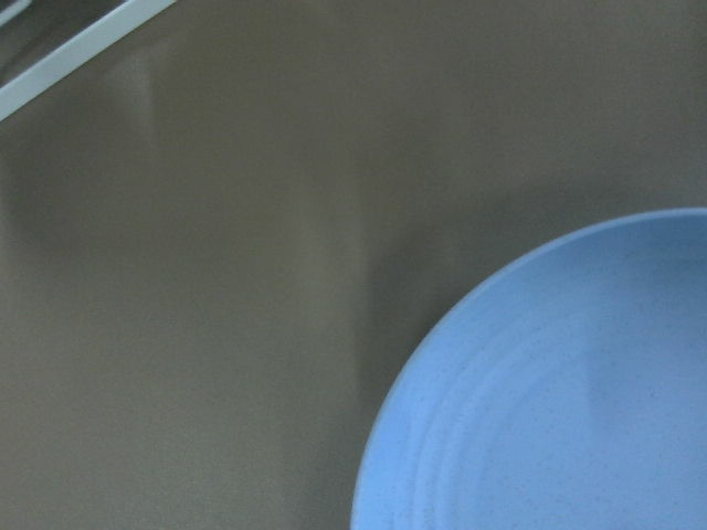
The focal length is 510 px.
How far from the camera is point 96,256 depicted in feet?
0.689

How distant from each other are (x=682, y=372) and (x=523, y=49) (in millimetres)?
134

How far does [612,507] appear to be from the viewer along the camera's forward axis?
0.618 ft

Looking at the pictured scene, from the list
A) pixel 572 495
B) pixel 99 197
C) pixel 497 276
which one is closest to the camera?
pixel 497 276

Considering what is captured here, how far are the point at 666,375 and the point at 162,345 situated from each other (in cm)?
19.3

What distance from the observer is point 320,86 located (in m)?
0.203

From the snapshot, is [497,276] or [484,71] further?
[484,71]

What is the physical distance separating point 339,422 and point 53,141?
16.4 centimetres

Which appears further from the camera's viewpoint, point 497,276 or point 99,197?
point 99,197

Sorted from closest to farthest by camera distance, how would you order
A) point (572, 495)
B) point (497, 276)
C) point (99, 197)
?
1. point (497, 276)
2. point (572, 495)
3. point (99, 197)

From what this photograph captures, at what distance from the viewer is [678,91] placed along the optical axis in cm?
19.1

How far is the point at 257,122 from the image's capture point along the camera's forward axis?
0.205 meters

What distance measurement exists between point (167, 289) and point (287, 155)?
0.239 ft

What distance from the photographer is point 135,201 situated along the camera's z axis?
8.22 inches

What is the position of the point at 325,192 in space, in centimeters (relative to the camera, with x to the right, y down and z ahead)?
(-1.1, -3.0, 20.2)

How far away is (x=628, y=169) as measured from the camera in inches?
7.59

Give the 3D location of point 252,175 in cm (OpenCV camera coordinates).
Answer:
(-4.0, -3.7, 20.5)

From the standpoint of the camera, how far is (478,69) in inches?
7.78

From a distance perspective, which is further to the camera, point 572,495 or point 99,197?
point 99,197

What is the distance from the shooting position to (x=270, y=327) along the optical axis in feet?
0.668

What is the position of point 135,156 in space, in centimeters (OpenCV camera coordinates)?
(-8.9, -4.6, 20.9)

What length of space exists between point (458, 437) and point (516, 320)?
4.8 centimetres

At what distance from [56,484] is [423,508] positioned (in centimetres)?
14.9
